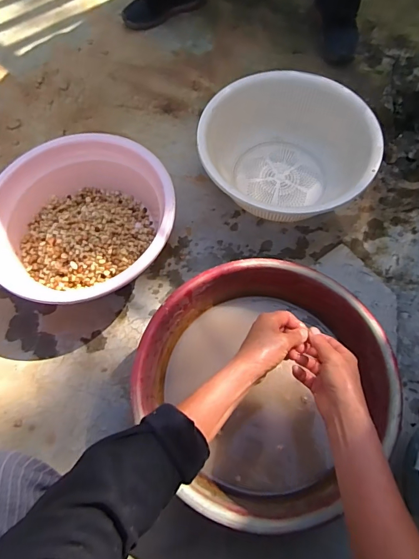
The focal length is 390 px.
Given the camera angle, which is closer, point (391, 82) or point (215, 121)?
point (215, 121)

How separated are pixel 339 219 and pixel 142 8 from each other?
32.54 inches

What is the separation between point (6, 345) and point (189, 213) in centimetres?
46.8

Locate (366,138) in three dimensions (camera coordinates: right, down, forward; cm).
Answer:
(32.3, -29.0, 79.7)

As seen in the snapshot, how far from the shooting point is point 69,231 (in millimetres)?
791

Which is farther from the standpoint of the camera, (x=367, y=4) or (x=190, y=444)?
(x=367, y=4)

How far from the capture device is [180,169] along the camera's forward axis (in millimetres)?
948

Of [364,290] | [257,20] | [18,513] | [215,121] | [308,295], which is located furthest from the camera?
[257,20]

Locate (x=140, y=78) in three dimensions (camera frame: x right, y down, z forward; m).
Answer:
(-0.190, -0.558, 1.076)

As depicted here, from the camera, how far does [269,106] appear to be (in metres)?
0.898

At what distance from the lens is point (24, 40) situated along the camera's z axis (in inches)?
46.00

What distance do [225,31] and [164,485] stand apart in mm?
1203

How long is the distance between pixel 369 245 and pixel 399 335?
213 millimetres

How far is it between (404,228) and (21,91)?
3.437ft

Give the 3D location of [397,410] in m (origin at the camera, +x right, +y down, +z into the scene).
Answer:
(0.264, 0.183, 0.560)

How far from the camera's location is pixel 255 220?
878mm

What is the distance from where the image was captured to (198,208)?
0.901m

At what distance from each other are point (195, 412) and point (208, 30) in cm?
112.9

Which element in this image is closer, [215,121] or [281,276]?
[281,276]

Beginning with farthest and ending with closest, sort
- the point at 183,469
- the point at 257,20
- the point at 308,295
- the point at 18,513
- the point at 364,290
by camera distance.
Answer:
1. the point at 257,20
2. the point at 364,290
3. the point at 308,295
4. the point at 183,469
5. the point at 18,513

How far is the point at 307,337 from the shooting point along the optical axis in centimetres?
53.1

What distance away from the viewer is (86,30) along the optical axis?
114.8cm

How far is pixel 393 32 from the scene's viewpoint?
1.082 meters
